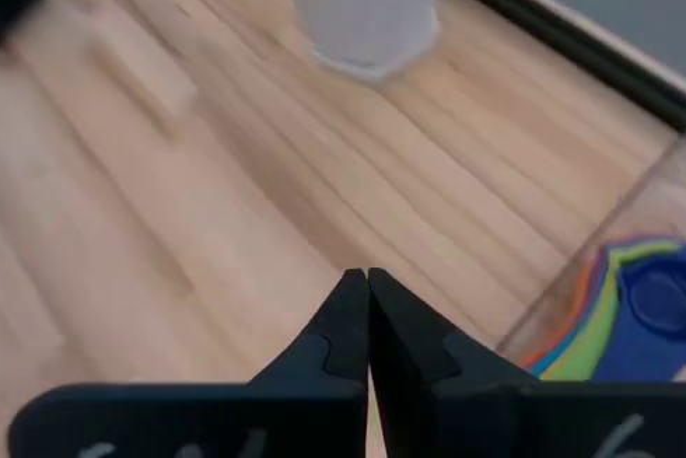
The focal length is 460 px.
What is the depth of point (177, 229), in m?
0.457
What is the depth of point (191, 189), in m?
0.465
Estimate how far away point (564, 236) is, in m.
0.367
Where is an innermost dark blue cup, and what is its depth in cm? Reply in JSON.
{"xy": [671, 290], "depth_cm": 27.5}
